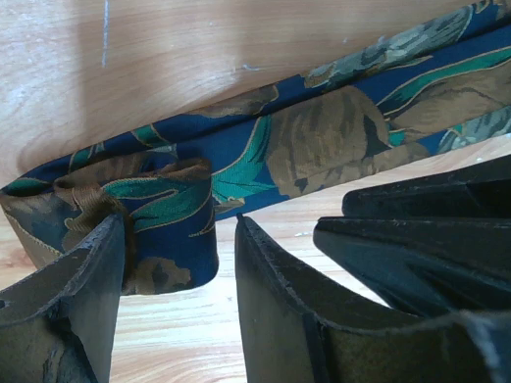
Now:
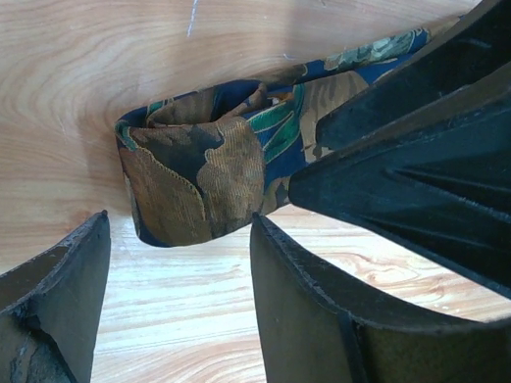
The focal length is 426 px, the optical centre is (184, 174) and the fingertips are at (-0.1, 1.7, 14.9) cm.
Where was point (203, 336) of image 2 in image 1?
[170, 342]
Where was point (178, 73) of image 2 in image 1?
[98, 111]
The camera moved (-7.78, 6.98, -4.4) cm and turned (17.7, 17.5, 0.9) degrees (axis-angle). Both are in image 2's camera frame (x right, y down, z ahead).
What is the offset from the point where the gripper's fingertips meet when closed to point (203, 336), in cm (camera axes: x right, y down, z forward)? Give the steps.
In image 1: (170, 342)
Lens distortion: small
Without the rotation = (170, 342) rotated by (-17.7, -17.5, -0.9) degrees = (20, 543)
Parallax in y = 543 - 336 = 207 px
Pixels from centre = 543 - 174 = 369 px
Depth = (focal length * move down - pixels from centre * move ahead) / parallax = (426 * 6.98 - 369 * (-4.4)) / 207 = (2973.48 - (-1623.6)) / 207 = 4597.08 / 207 = 22.2 cm
Right of the camera = (x - centre x) * depth / focal length = (203 - 184) * 22.2 / 426 = 1.0 cm
Down from the camera = (y - centre y) * depth / focal length = (336 - 174) * 22.2 / 426 = 8.4 cm
From the fingertips = (right, down, depth) - fingertips = (1.0, 8.4, 22.2) - (-0.1, 1.7, 14.9) = (1.1, 6.7, 7.3) cm
Between the fingers? no
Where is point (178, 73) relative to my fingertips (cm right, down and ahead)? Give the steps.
In image 1: (98, 111)
Lens distortion: small
Without the rotation = (98, 111) rotated by (-17.7, -17.5, -0.9) degrees = (-53, 248)
Parallax in x = -53 - 178 = -231 px
Pixels from centre = -53 - 184 = -237 px
Depth = (focal length * move right - pixels from centre * move ahead) / parallax = (426 * (-7.78) - (-237) * (-4.4)) / (-231) = (-3314.28 - 1042.8) / (-231) = -4357.08 / (-231) = 18.9 cm
Right of the camera = (x - centre x) * depth / focal length = (178 - 184) * 18.9 / 426 = -0.3 cm
Down from the camera = (y - centre y) * depth / focal length = (73 - 174) * 18.9 / 426 = -4.5 cm
From the fingertips = (right, down, depth) - fingertips = (-0.3, -4.5, 18.9) - (-0.1, 1.7, 14.9) = (-0.2, -6.2, 4.0) cm
Between the fingers? no
